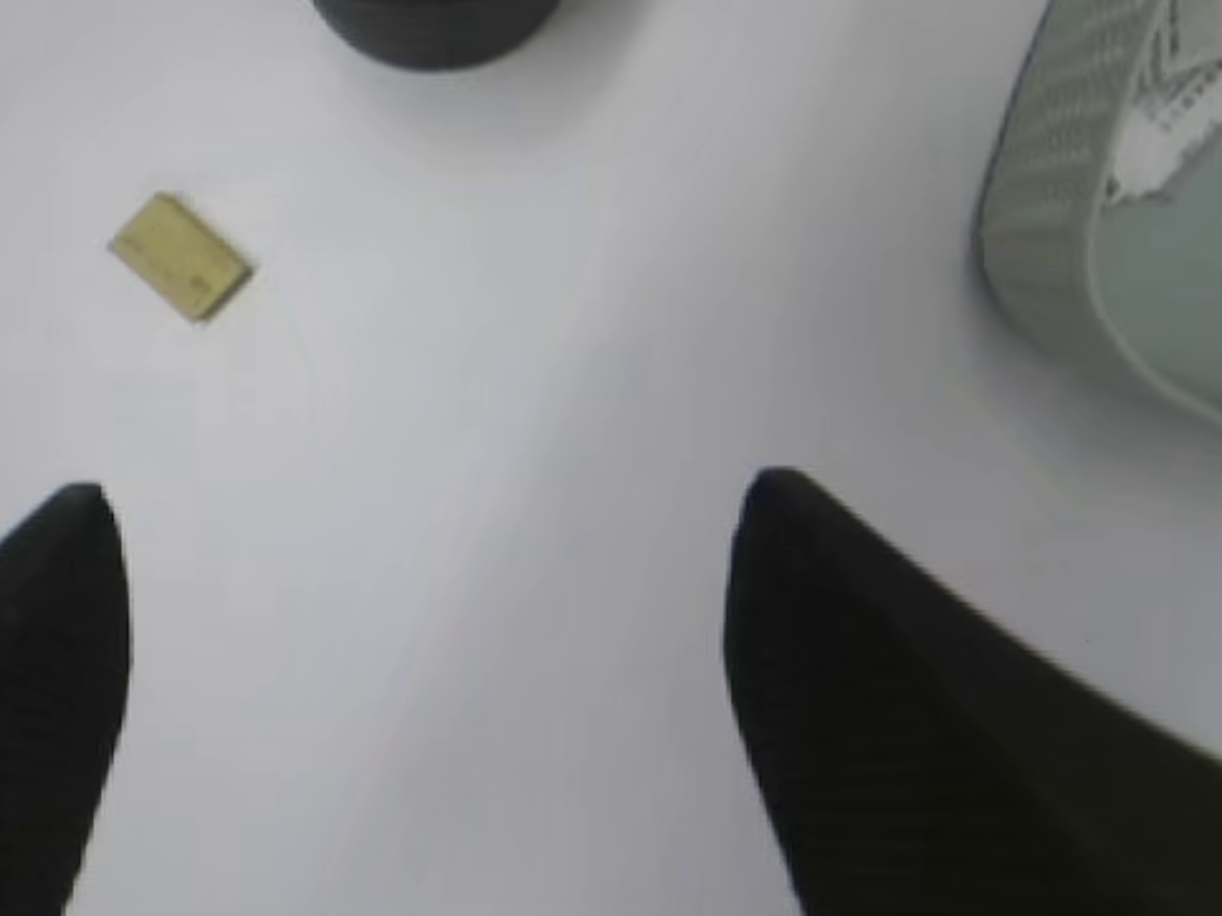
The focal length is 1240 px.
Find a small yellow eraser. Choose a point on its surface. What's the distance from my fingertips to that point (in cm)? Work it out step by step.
Where the fingertips would meet: at (431, 572), depth: about 12.1 cm
Small yellow eraser: at (193, 269), depth: about 33.2 cm
Forward = object depth - fingertip depth = 33.2 - 12.1 = 21.1 cm
Right of the fingertips: about -6.6 cm
Down from the fingertips: about -3.7 cm
Straight-line distance = sqrt(forward^2 + right^2 + down^2) = sqrt(21.1^2 + (-6.6)^2 + (-3.7)^2) = 22.4 cm
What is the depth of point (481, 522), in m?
0.34
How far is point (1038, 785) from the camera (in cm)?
7.0
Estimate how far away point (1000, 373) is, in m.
0.33
